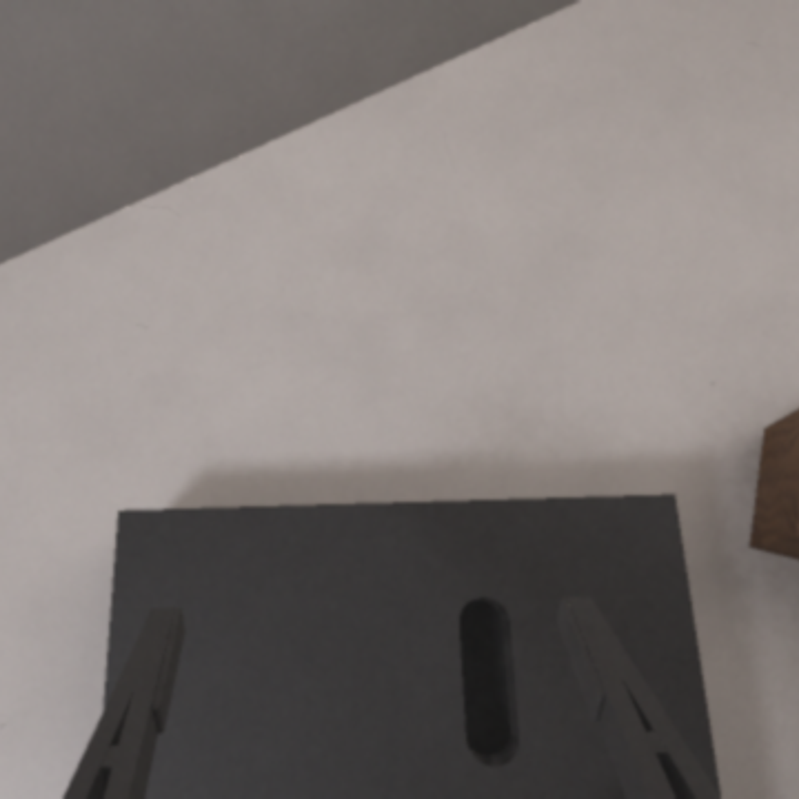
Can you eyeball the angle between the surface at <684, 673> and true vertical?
90 deg
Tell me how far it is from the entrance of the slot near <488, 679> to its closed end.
0.6 inches
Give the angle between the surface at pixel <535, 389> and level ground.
0 deg
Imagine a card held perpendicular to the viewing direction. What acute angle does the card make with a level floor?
17 deg
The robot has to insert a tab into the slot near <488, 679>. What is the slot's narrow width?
0.5 inches
